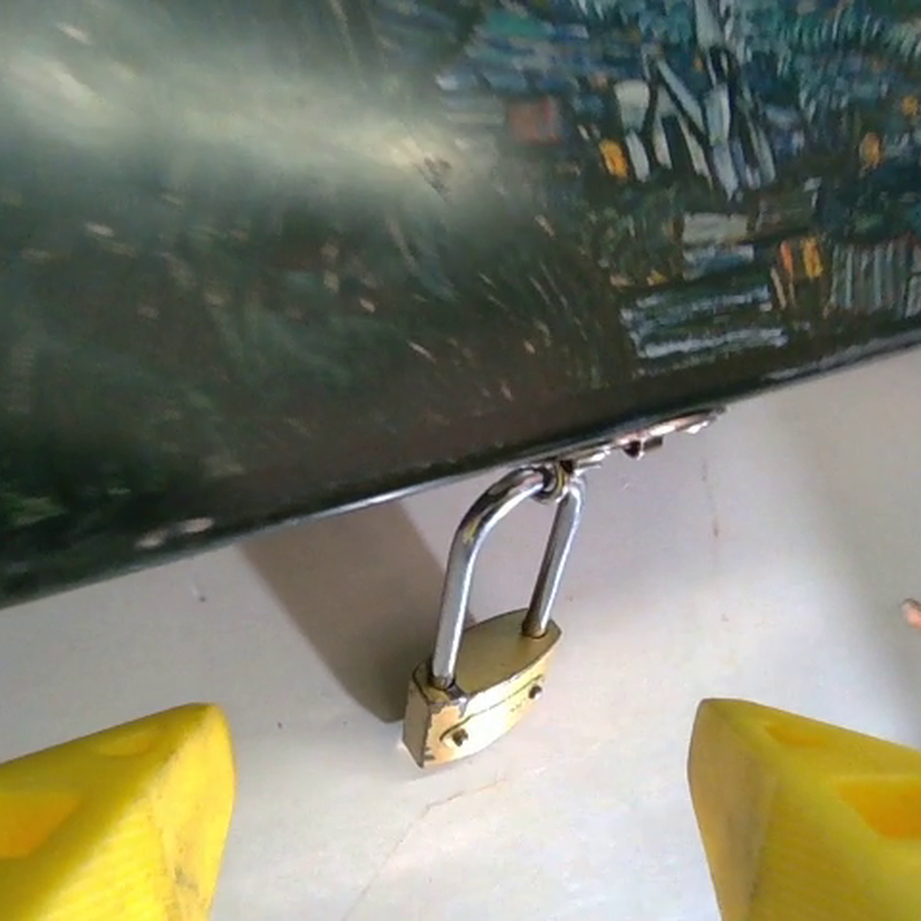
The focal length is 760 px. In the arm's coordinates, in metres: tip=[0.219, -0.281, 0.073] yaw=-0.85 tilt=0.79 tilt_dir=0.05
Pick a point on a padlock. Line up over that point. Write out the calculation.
Padlock: pixel (474, 689)
Spot straight below the gripper: (298, 682)
Offset right in the image ≈ 0.023 m
Offset up in the image ≈ -0.001 m
Image right, in the arm's axes = (cos(yaw), sin(yaw)) = (cos(-0.85), sin(-0.85)) = (0.660, -0.751)
Image up, in the arm's axes = (-sin(yaw), cos(yaw)) = (0.751, 0.660)
Move = offset right × image right + offset up × image up = 0.023 × (0.660, -0.751) + (-0.001) × (0.751, 0.660) = (0.014, -0.018) m
Goal = tip + move = (0.219, -0.281) + (0.014, -0.018) = (0.233, -0.299) m
Distance to move = √(0.014² + (-0.018)²) = 0.023 m
Already lined up (within 0.02 m)? 0.023 ≥ 0.02, so no
